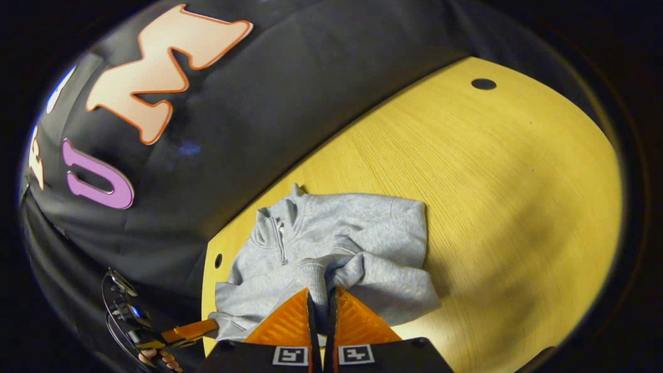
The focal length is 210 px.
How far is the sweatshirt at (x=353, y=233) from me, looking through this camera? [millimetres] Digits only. 257
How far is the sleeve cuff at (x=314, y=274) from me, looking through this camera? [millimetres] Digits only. 129
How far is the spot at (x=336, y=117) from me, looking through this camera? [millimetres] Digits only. 428
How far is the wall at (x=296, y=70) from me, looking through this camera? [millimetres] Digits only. 335
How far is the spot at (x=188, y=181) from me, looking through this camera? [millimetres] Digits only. 428
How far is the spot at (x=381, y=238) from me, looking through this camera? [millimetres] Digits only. 226
